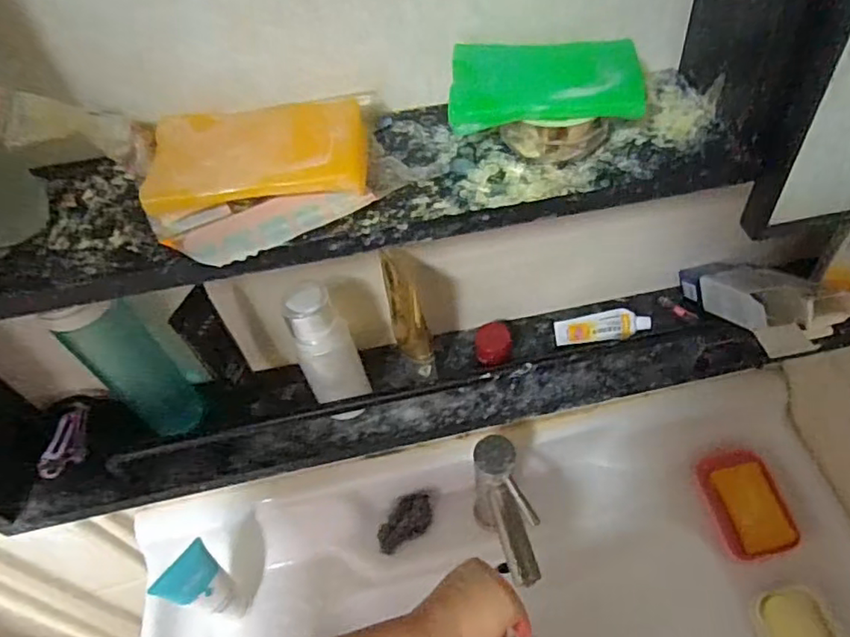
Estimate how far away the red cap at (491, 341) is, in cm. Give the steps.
Opposite edges: (493, 321), (493, 366)
Actual size ≈ 4.0 cm
Apparent size = 366 - 321 = 45 px
Focal length ≈ 590 px
Depth = focal length * actual size / apparent size = 590 * 4.0 / 45 = 52.4 cm
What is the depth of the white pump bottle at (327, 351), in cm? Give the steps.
Opposite edges: (302, 286), (344, 400)
Actual size ≈ 9.3 cm
Apparent size = sqrt((344 - 302)^2 + (400 - 286)^2) = 121 px
Depth = focal length * actual size / apparent size = 590 * 9.3 / 121 = 45.3 cm
